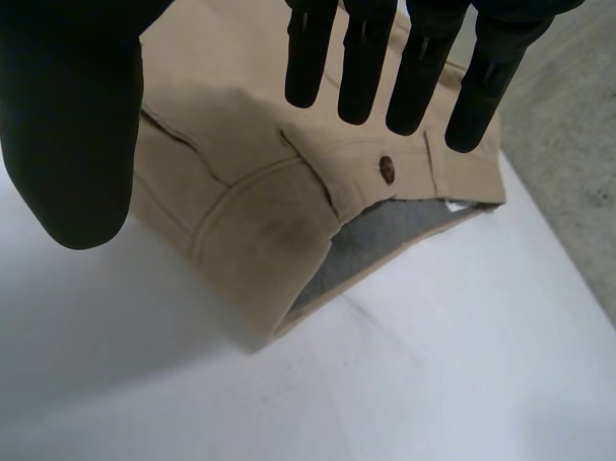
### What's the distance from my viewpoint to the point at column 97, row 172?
0.070 m

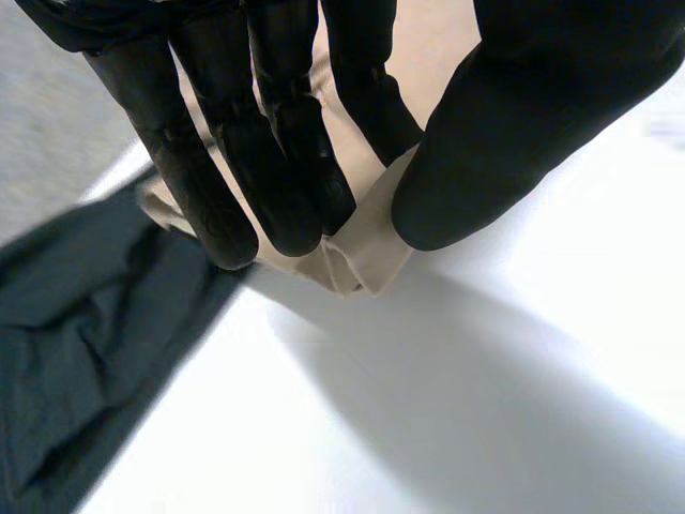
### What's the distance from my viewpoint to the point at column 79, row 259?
0.320 m

